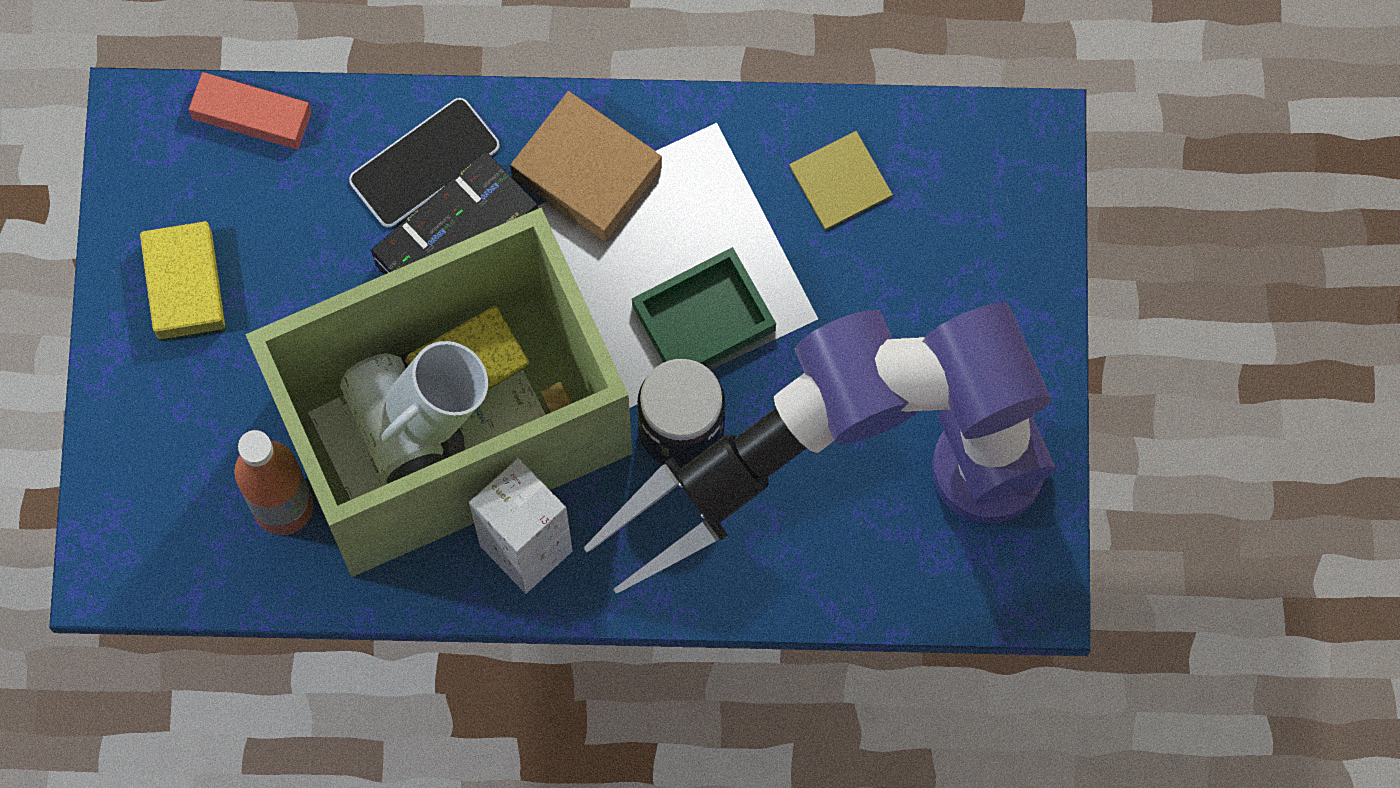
Prompt: I want to know how far the tray seen at column 705, row 311 is from the camera. Answer in m.
Response: approx. 3.47 metres

Prompt: How far is the sponge seen at column 182, row 281 from where the picture was taken (m)?
Response: approx. 3.44 metres

Prompt: Straight-line distance, the point at column 369, row 452 to the sponge seen at column 182, row 281 (m)?
Response: approx. 0.25 metres

Prompt: Let me know the depth of the mug seen at column 435, row 394. Answer in m.
Response: approx. 3.34 metres

Prompt: Estimate the distance between the camera and the point at column 496, row 62. Answer in m.
Response: approx. 4.53 metres

